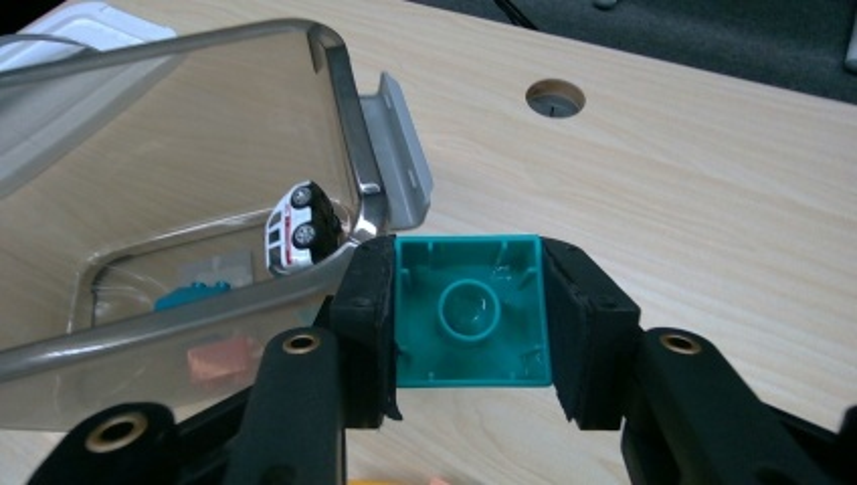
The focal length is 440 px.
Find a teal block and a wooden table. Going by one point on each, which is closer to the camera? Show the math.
Teal block: pixel (469, 308), depth ≈ 9.5 cm
Wooden table: pixel (708, 203), depth ≈ 31.2 cm
Depths: 9.5 < 31.2
Closer: teal block
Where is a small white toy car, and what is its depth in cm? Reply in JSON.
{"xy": [300, 229], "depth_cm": 25.9}
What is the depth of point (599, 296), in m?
0.075
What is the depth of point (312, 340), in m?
0.071
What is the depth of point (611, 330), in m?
0.072
